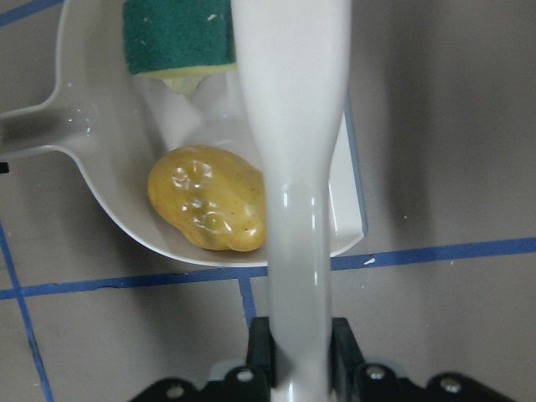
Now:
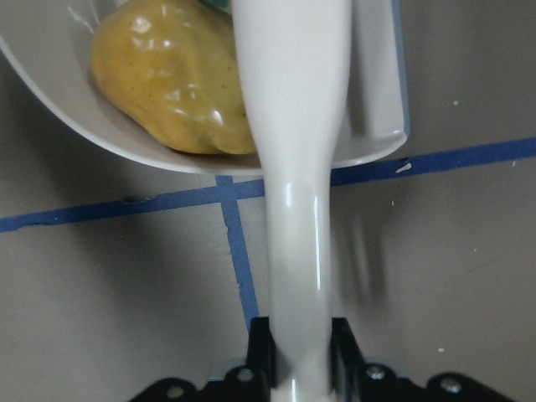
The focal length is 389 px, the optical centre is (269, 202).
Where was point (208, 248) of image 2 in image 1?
[229, 311]
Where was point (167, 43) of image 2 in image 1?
[196, 186]
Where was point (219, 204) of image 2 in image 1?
[236, 280]
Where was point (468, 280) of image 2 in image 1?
[424, 348]
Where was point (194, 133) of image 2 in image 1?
[215, 240]
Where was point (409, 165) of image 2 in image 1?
[374, 259]
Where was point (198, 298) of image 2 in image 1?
[221, 348]
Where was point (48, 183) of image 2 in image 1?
[117, 259]
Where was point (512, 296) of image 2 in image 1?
[459, 362]
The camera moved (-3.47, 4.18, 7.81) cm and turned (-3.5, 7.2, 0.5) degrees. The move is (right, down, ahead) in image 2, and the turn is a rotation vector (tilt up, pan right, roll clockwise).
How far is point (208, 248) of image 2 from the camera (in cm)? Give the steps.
Match in image 1: (229, 311)
Lens distortion: small
Corrected for the turn = (229, 311) rotated by (3.5, -7.2, -0.5) degrees = (181, 288)
Disparity in y = 288 - 248 = 40 px
Pixels from centre = 288 - 202 = 86 px
Depth = (focal length * move down - pixels from centre * move ahead) / disparity = (389 * 4.18 - 86 * 7.81) / 40 = (1626.02 - 671.66) / 40 = 954.36 / 40 = 23.9 cm
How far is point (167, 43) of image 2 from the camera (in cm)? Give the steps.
Match in image 1: (196, 186)
Lens distortion: small
Corrected for the turn = (196, 186) rotated by (3.5, -7.2, -0.5) degrees = (143, 162)
Disparity in y = 162 - 43 = 119 px
Pixels from centre = 162 - 202 = -40 px
Depth = (focal length * move down - pixels from centre * move ahead) / disparity = (389 * 4.18 - (-40) * 7.81) / 119 = (1626.02 - (-312.4)) / 119 = 1938.42 / 119 = 16.3 cm
